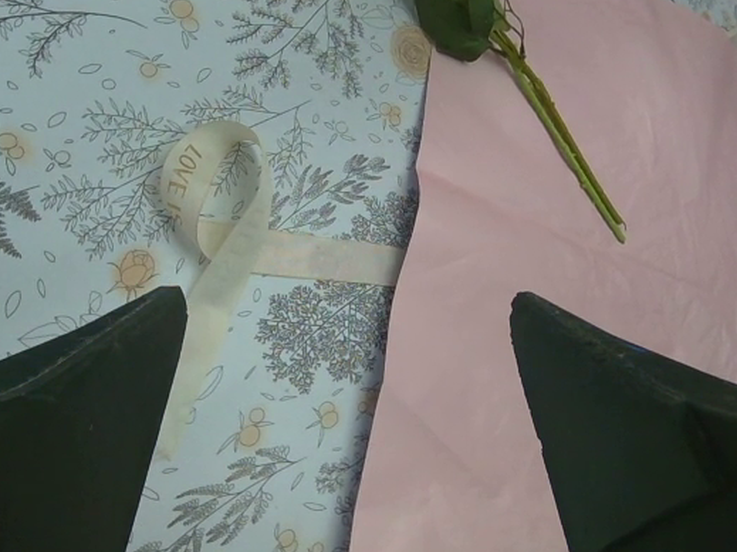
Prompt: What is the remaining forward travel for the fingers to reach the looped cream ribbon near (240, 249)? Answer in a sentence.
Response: I'd say 10.2 cm.

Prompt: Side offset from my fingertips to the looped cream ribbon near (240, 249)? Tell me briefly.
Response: About 5.8 cm left.

